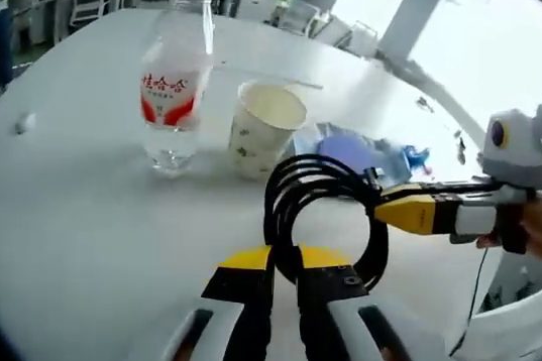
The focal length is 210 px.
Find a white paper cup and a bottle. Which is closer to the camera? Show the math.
White paper cup: at (269, 113), depth ~ 22.0 cm
Bottle: at (178, 61), depth ~ 11.7 cm
Depths: 11.7 < 22.0
Closer: bottle
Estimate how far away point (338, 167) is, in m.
0.182
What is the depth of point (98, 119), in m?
0.199
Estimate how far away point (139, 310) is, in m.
0.100
